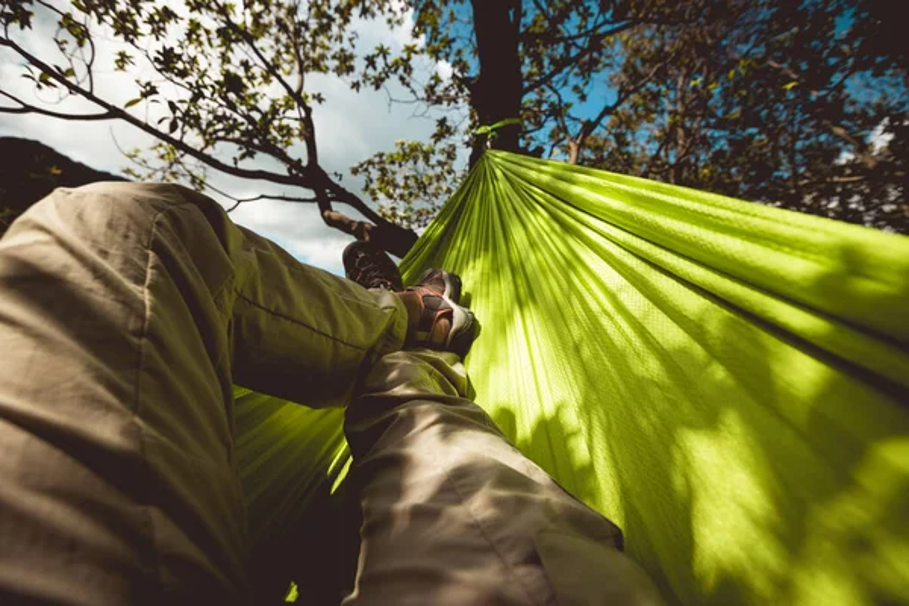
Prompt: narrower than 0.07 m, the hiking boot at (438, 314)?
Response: no

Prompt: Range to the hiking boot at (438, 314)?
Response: 0.816 m

